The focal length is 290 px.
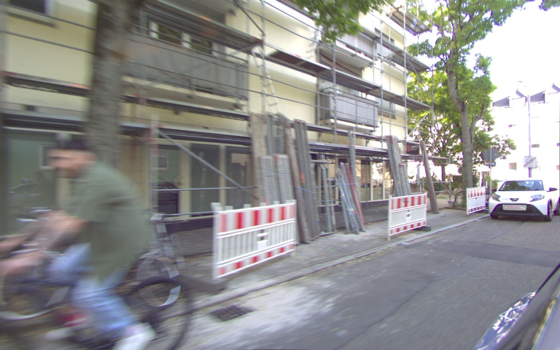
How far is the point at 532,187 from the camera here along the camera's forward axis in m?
10.5

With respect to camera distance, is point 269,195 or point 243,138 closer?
point 269,195

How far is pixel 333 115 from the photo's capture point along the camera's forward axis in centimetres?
1026

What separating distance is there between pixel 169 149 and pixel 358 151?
7.13 m

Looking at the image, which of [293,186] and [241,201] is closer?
[293,186]

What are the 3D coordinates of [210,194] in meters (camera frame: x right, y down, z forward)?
(-1.86, 0.64, 8.17)

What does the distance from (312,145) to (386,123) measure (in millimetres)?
6984

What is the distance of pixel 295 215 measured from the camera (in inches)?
272

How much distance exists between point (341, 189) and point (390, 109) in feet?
25.9

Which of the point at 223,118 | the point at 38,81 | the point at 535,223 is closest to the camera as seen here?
the point at 38,81

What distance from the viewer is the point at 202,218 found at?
782 centimetres

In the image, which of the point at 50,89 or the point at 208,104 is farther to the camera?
the point at 208,104

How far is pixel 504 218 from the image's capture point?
10632mm

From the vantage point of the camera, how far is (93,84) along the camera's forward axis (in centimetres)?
379

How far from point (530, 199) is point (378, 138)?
5.59m

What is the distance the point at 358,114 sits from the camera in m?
10.7

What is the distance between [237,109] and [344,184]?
12.7 ft

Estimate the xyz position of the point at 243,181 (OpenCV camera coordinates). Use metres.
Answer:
(-1.01, 0.28, 8.86)

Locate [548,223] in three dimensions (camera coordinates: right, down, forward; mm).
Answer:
(8509, 1569, 9037)

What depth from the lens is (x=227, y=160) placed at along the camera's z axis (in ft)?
28.0

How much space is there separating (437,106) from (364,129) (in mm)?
6228

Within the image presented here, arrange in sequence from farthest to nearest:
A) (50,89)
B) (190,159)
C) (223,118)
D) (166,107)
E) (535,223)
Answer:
(535,223), (223,118), (190,159), (166,107), (50,89)

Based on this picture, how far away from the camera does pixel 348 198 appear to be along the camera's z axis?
8.49m
